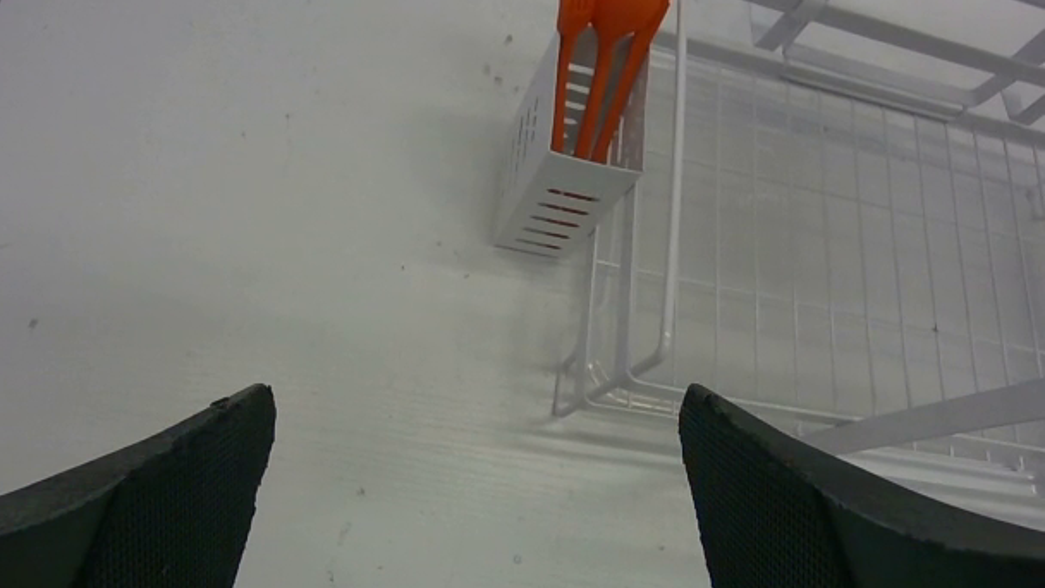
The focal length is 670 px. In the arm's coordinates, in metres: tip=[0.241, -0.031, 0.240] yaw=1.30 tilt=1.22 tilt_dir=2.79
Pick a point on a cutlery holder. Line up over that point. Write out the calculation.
Cutlery holder: pixel (554, 195)
Spot straight below the gripper: (391, 520)
Offset right in the image ~ 0.068 m
Offset up in the image ~ 0.157 m
Image right, in the arm's axes = (cos(yaw), sin(yaw)) = (cos(1.30), sin(1.30)) = (0.267, 0.964)
Image up, in the arm's axes = (-sin(yaw), cos(yaw)) = (-0.964, 0.267)
Move = offset right * image right + offset up * image up = 0.068 * (0.267, 0.964) + 0.157 * (-0.964, 0.267) = (-0.133, 0.107) m
Target = tip + move = (0.241, -0.031) + (-0.133, 0.107) = (0.108, 0.076) m
Length of the move = sqrt((-0.133)**2 + 0.107**2) = 0.171 m
Lined up before moving (within 0.02 m)? 0.171 >= 0.02, so no
